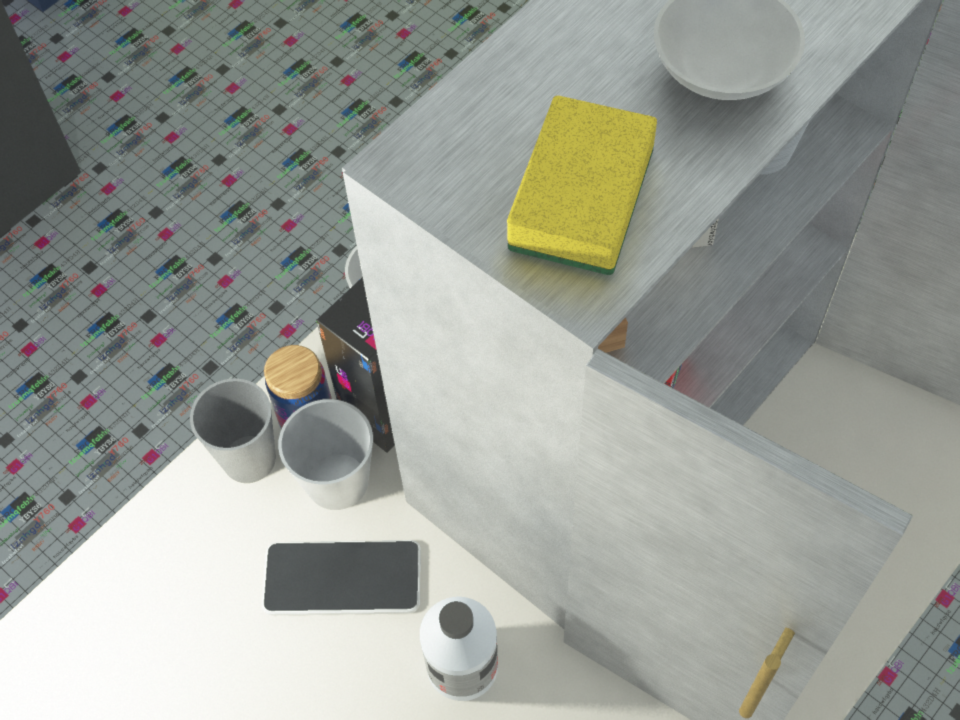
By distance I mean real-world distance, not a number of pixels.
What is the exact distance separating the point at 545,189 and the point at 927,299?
0.594 m

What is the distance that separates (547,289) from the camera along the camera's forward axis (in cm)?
83.6

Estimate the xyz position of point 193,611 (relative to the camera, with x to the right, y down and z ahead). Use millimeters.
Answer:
(-281, 247, 1306)

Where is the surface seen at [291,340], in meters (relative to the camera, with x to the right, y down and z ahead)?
(-0.356, -0.037, 2.517)

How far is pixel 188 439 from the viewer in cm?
241.9

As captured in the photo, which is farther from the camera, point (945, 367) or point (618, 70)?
point (945, 367)

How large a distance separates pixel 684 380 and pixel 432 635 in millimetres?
321

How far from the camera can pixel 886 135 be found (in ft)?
3.673

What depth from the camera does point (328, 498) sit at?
1.314 m

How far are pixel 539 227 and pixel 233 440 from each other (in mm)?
662

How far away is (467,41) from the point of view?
2.878 metres

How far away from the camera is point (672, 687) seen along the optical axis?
119.4cm

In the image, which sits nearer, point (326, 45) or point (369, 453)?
point (369, 453)

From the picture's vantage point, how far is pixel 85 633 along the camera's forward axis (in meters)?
1.298

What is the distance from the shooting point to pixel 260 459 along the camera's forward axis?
1330mm

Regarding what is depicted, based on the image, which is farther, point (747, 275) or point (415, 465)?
point (415, 465)

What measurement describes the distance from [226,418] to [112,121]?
1624 millimetres
